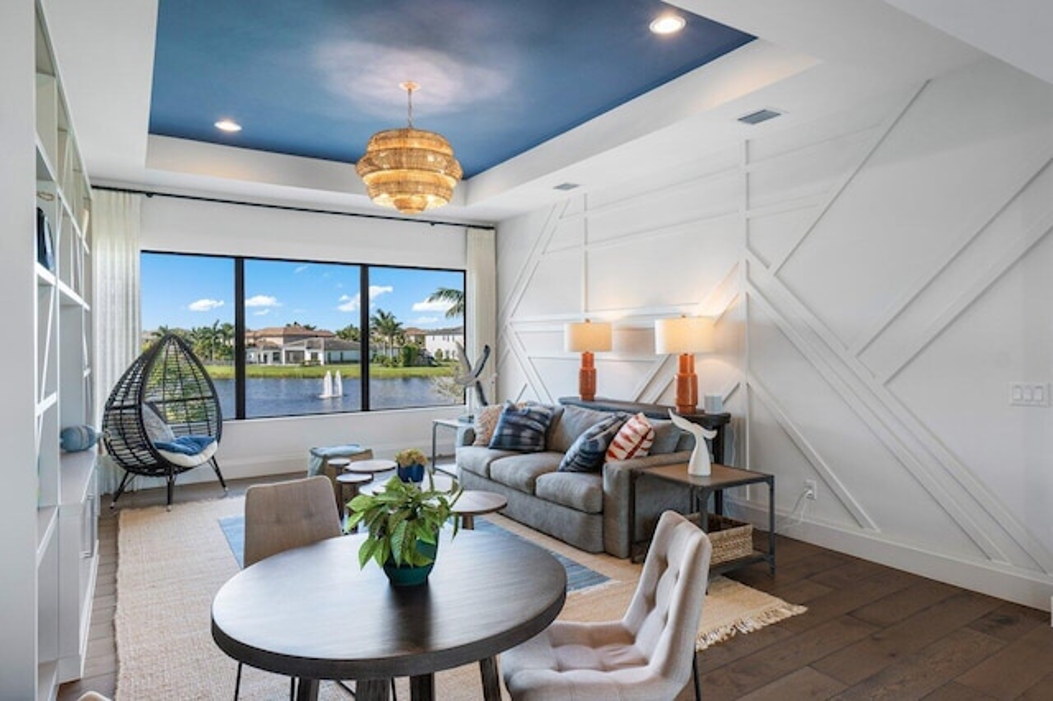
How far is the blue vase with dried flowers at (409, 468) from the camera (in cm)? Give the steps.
Endpoints: (412, 448), (412, 483)
Physical size: about 20.9 cm
Size in the image = 483 - 448 = 35 px
Focal length: about 670 px
Distance = focal length * physical size / size in the image = 670 * 20.9 / 35 = 400.1 cm
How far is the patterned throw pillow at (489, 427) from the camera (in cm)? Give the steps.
Endpoints: (492, 404), (477, 446)
Physical size: about 37.6 cm
Size in the image = sqrt((492 - 477)^2 + (446 - 404)^2) = 45 px
Distance = focal length * physical size / size in the image = 670 * 37.6 / 45 = 559.8 cm
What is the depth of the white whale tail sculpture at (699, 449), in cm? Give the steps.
Endpoints: (672, 410), (693, 476)
Physical size: about 41.0 cm
Size in the image = sqrt((693 - 672)^2 + (476 - 410)^2) = 69 px
Distance = focal length * physical size / size in the image = 670 * 41.0 / 69 = 398.1 cm
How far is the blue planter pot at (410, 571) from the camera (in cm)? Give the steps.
Endpoints: (385, 575), (438, 541)
Physical size: about 16.9 cm
Size in the image = sqrt((438 - 385)^2 + (575 - 541)^2) = 63 px
Distance = focal length * physical size / size in the image = 670 * 16.9 / 63 = 179.7 cm
